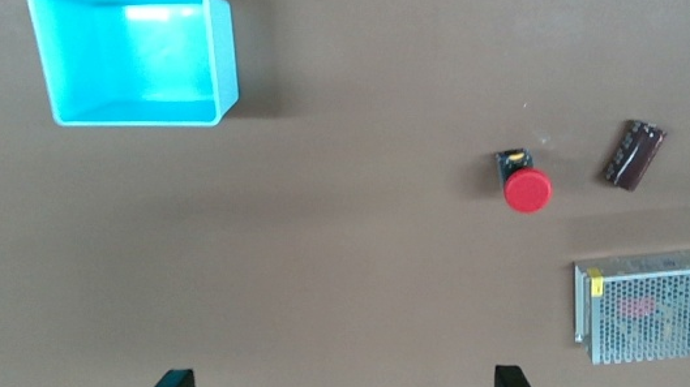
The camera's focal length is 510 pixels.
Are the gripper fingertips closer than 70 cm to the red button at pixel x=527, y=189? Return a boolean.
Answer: true
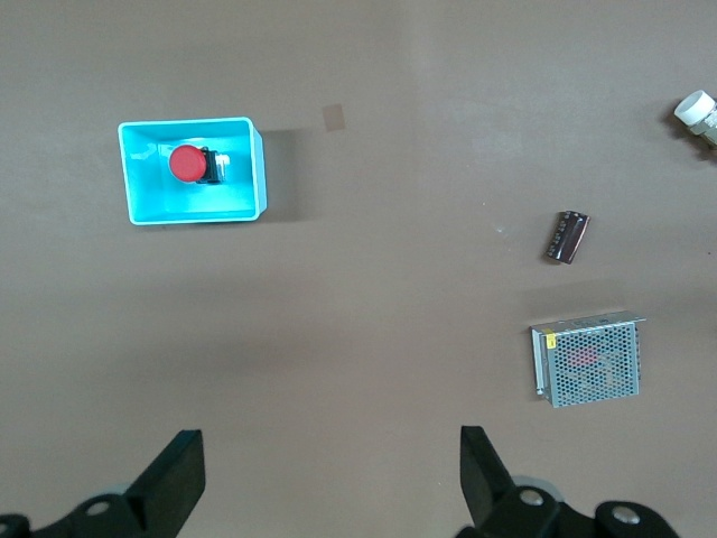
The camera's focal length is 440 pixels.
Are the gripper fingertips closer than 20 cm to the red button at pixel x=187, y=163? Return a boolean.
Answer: false
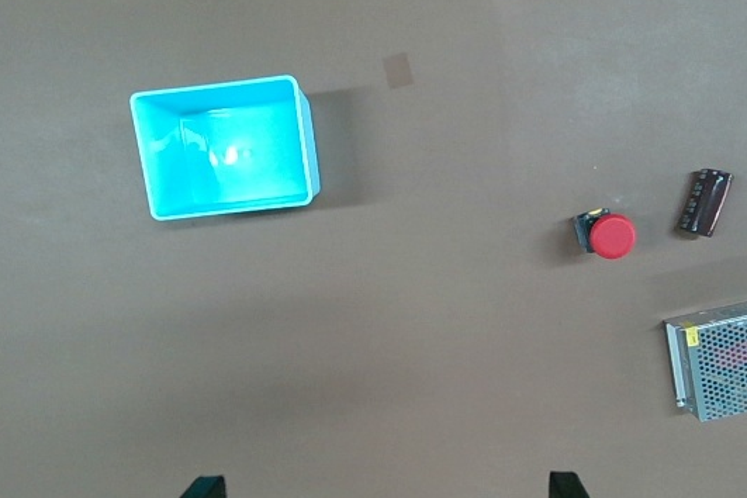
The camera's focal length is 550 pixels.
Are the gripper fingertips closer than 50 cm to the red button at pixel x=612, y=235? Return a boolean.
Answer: true
